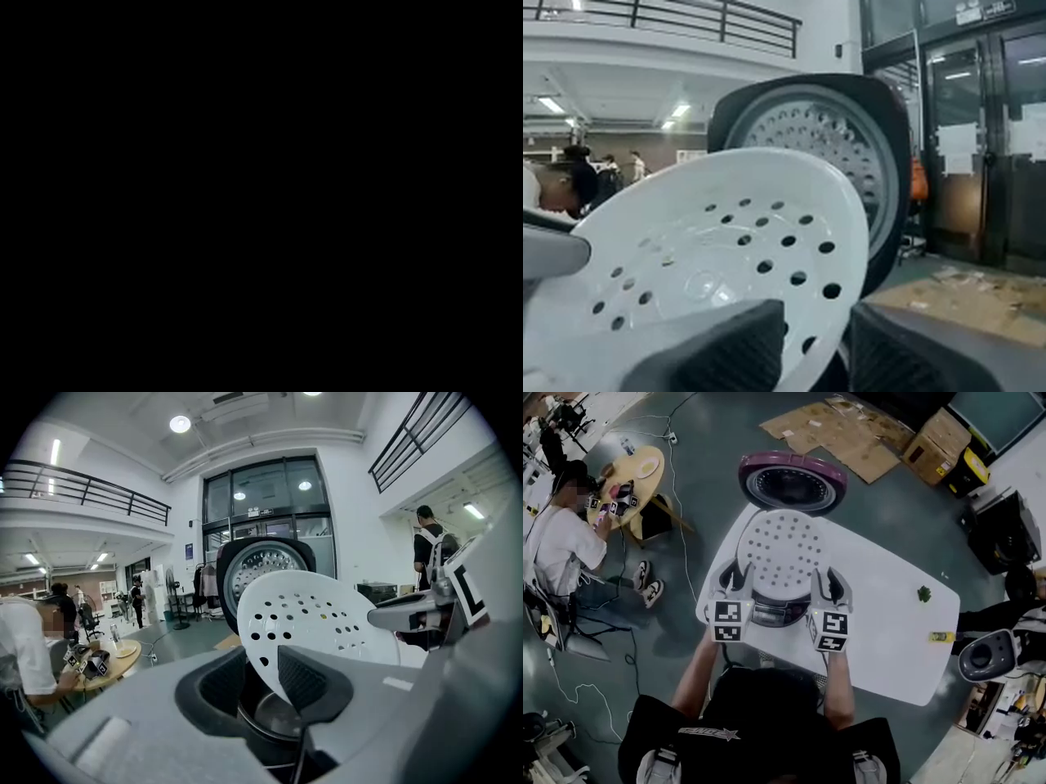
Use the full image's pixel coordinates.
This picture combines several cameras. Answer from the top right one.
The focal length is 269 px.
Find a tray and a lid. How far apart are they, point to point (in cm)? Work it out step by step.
Tray: at (709, 248), depth ~ 16.7 cm
Lid: at (823, 136), depth ~ 29.1 cm
Offset in the image plane ~ 11.6 cm
Depth offset = 29.1 - 16.7 = 12.4 cm
Distance = sqrt(offset in the image plane**2 + depth offset**2) = sqrt(11.6**2 + 12.4**2) = 17.0 cm
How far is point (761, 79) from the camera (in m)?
3.812
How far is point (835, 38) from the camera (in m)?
3.722
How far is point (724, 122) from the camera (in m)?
0.328
